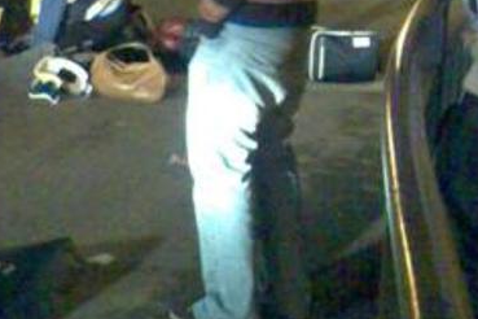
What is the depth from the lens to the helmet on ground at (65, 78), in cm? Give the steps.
Edges: (30, 87), (93, 87)
True size across the view: about 36.3 cm
Size in the image = 93 - 30 = 63 px
Focal length: about 1530 px
Depth = focal length * true size / size in the image = 1530 * 36.3 / 63 = 881.6 cm
